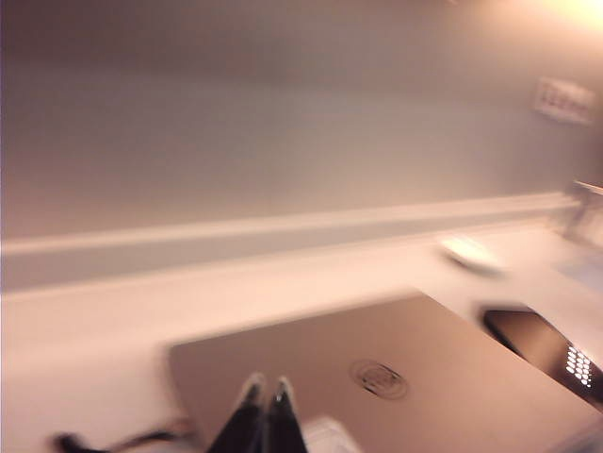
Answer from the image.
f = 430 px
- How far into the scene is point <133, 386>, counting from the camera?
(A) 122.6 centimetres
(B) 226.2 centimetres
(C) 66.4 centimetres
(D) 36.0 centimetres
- D
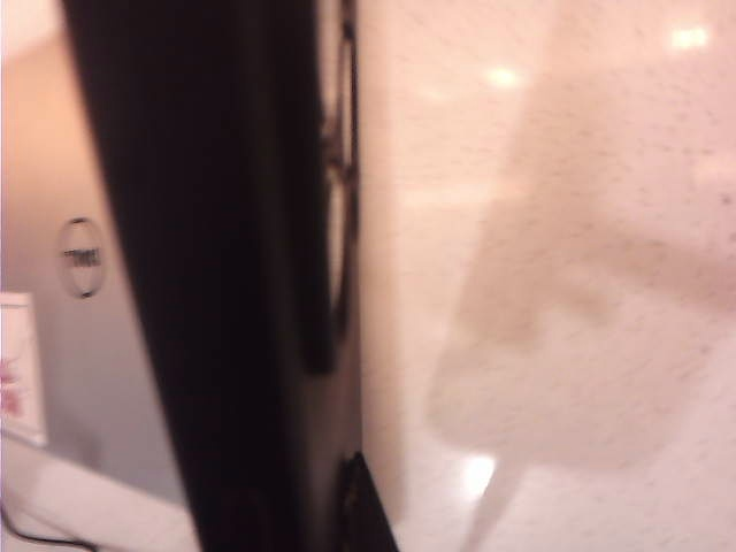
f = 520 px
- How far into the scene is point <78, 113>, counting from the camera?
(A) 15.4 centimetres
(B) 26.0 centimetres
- B
